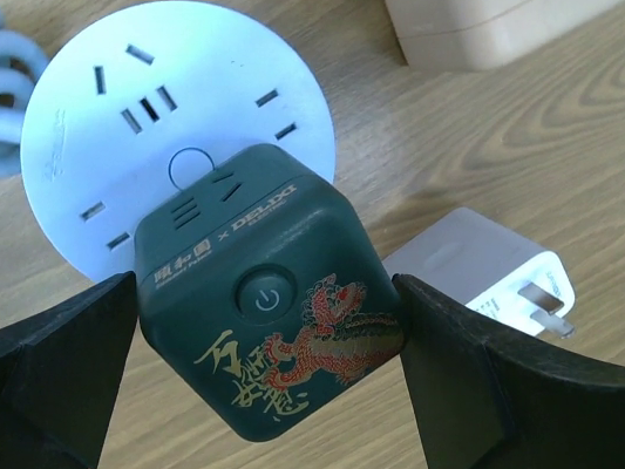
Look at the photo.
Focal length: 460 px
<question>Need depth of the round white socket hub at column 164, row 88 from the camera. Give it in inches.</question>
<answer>5.4 inches</answer>
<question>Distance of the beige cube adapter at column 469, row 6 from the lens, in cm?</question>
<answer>12.5 centimetres</answer>
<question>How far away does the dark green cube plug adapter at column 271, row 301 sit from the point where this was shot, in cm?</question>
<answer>10.8 centimetres</answer>
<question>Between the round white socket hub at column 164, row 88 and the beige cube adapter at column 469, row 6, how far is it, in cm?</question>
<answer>9.0 centimetres</answer>
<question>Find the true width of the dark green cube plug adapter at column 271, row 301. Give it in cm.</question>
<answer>5.7 centimetres</answer>
